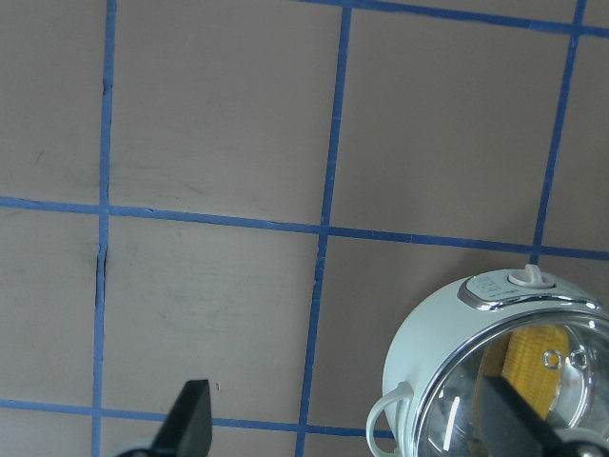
How deep is the pot at 428,343 relative to the fingertips, in the gripper's pointing direction?
0.245 meters
Measure the sideways offset of the pot at 428,343 from the jaws.
right: 0.101 meters
